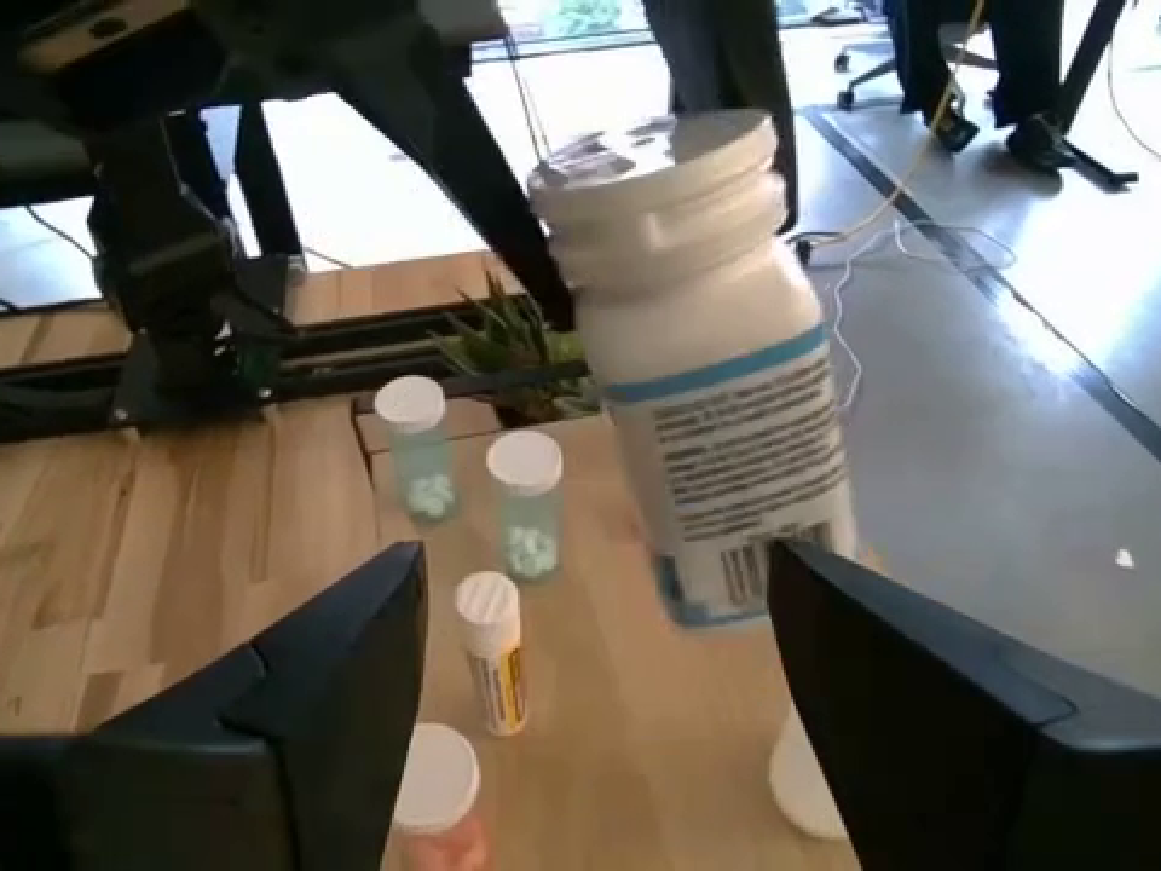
Pulled directly away from the camera, would the white bottle at (656, 194) lead the way ahead of the cap at (523, 451)? no
Suppose a depth-based mist overlay is applied to the picture. Which of the white bottle at (656, 194) or the cap at (523, 451) would be hidden more by the mist? the cap
